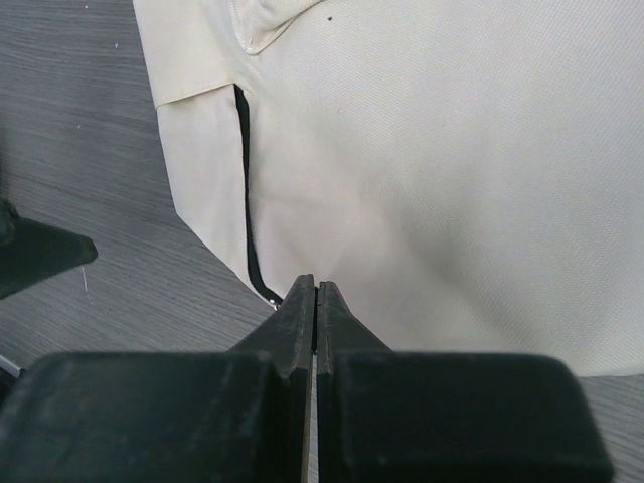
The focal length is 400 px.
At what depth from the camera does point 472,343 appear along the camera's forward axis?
18.9cm

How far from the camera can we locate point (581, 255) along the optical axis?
0.16 m

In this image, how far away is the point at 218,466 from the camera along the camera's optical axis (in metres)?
0.03

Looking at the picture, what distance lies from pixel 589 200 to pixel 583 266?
2.7cm

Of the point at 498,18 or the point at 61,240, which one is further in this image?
the point at 61,240

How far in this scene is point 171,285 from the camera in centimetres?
27.8

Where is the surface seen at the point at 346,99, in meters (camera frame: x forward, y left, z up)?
(0.203, -0.012, 0.073)

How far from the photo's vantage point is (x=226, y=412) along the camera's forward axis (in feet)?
0.10

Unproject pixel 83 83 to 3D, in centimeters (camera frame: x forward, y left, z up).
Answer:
(32.5, 20.1, 13.2)

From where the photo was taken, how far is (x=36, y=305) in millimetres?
338

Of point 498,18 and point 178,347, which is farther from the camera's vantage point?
point 178,347

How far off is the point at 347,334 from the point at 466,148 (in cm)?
12.6

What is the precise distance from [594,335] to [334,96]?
16.4 centimetres

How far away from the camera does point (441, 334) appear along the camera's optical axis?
0.20 meters

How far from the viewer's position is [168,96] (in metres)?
0.25

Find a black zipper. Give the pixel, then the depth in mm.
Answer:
(245,181), 231 mm

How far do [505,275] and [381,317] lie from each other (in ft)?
0.21

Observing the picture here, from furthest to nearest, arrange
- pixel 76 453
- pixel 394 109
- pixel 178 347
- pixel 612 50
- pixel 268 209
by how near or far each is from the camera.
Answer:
1. pixel 178 347
2. pixel 268 209
3. pixel 394 109
4. pixel 612 50
5. pixel 76 453
